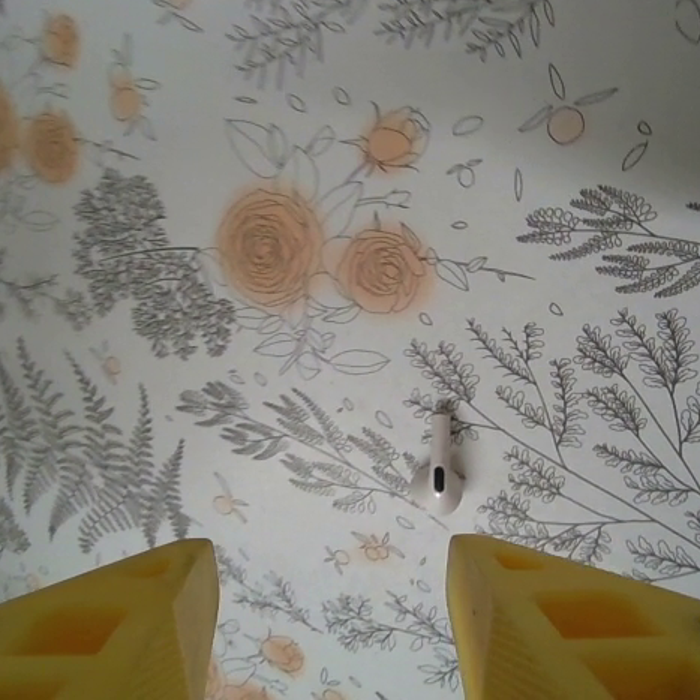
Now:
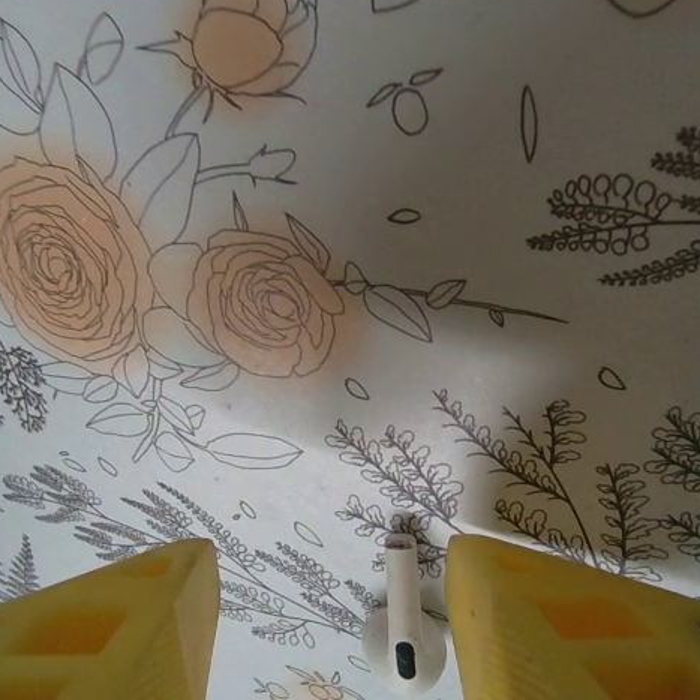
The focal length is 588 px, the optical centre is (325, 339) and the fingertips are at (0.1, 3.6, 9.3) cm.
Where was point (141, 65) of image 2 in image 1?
[340, 149]
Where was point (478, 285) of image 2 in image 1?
[493, 260]
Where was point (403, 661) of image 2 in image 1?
[437, 479]
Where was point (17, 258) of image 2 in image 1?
[241, 244]
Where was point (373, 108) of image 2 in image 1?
[449, 175]
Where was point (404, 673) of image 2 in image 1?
[437, 487]
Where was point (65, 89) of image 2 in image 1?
[297, 157]
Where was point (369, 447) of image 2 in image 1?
[428, 355]
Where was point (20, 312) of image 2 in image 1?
[232, 276]
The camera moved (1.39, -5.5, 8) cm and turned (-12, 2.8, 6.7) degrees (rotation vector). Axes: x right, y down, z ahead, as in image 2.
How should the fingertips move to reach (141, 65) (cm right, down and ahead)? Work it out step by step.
In image 1: (340, 149)
Lens distortion: small
Without the rotation = (340, 149) rotated by (12, -2.8, -6.7) degrees = (279, 2)
Shift in x = 279 - 141 = 138 px
Pixels from centre = 279 - 325 = -46 px
Depth = (focal length × move right - pixels from centre × move ahead) / shift = (588 × 1.39 - (-46) × 8) / 138 = (817.32 - (-368)) / 138 = 1185.32 / 138 = 8.6 cm
Right of the camera = (x - centre x) × depth / focal length = (141 - 325) × 8.6 / 588 = -2.7 cm
Down from the camera = (y - centre y) × depth / focal length = (65 - 339) × 8.6 / 588 = -4.0 cm
From the fingertips = (right, down, depth) - fingertips = (-2.7, -4.0, 8.6) - (0.1, 3.6, 9.3) = (-2.8, -7.6, -0.7) cm
Would the fingertips close on that exact spot? no
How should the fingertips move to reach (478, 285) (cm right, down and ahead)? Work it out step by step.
In image 1: (493, 260)
Lens distortion: small
Without the rotation = (493, 260) rotated by (12, -2.8, -6.7) degrees = (453, 112)
Shift in y = 112 - 285 = -173 px
Pixels from centre = 112 - 339 = -227 px
Depth = (focal length × move down - pixels from centre × move ahead) / shift = (588 × (-5.5) - (-227) × 8) / (-173) = (-3234 - (-1816)) / (-173) = -1418 / (-173) = 8.2 cm
Right of the camera = (x - centre x) × depth / focal length = (478 - 325) × 8.2 / 588 = 2.1 cm
Down from the camera = (y - centre y) × depth / focal length = (285 - 339) × 8.2 / 588 = -0.8 cm
From the fingertips = (right, down, depth) - fingertips = (2.1, -0.8, 8.2) - (0.1, 3.6, 9.3) = (2.0, -4.4, -1.1) cm
Would the fingertips close on that exact spot? no
